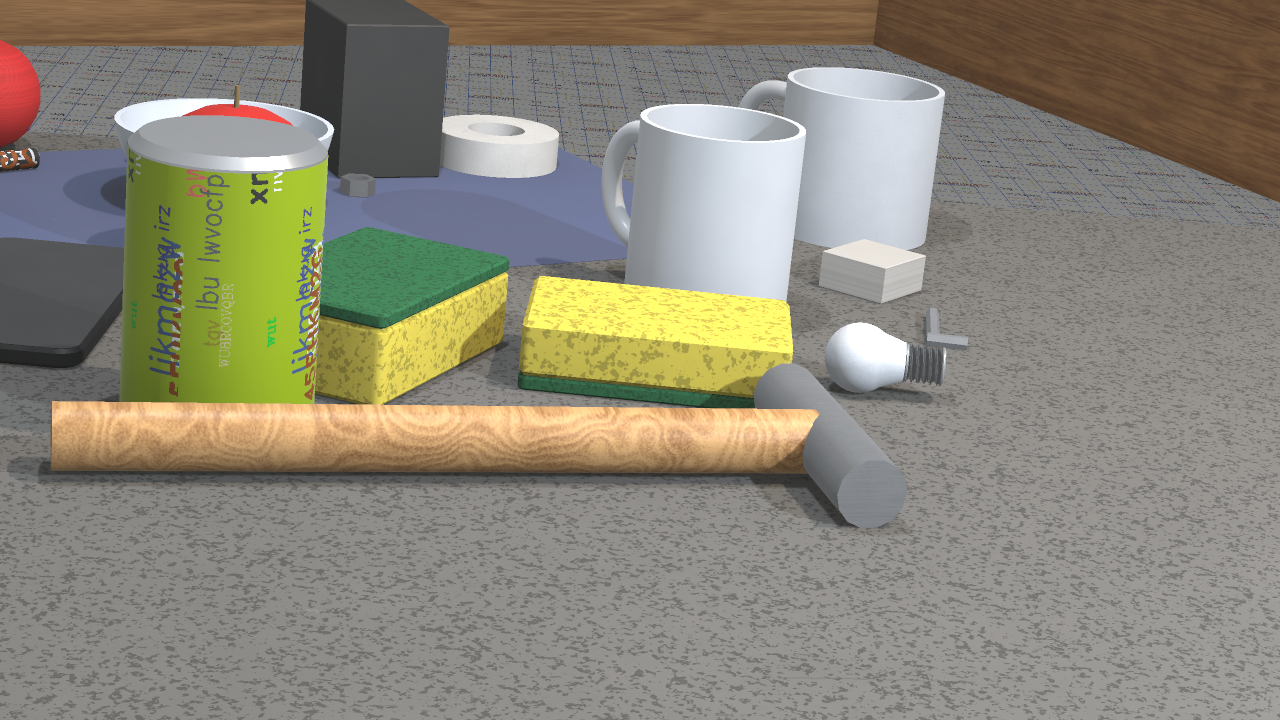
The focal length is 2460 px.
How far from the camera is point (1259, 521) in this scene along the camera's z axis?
0.946 metres

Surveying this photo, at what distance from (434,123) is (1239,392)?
464 mm

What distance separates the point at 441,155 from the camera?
53.72 inches

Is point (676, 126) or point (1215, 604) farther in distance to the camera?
point (676, 126)

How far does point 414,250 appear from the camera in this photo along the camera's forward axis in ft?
3.455

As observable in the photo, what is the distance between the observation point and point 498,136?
1.364 m

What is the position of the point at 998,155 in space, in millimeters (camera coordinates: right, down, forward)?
(647, -369, 4441)

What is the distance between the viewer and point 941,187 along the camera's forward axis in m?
4.156

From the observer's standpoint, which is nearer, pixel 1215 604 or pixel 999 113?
pixel 1215 604

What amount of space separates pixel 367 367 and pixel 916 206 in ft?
1.351

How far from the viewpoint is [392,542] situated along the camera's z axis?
84.5 centimetres

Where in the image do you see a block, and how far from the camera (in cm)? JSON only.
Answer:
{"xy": [872, 271], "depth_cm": 118.4}

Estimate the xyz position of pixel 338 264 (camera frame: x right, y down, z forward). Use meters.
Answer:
(-0.125, -0.040, 1.022)

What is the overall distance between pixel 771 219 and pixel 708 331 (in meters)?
0.106

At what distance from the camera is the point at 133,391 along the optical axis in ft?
3.028

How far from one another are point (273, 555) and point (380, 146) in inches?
20.80

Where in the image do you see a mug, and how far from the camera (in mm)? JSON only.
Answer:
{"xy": [707, 199], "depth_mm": 1091}

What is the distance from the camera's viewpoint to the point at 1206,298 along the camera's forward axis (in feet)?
4.110

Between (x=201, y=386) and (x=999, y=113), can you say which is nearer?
(x=201, y=386)
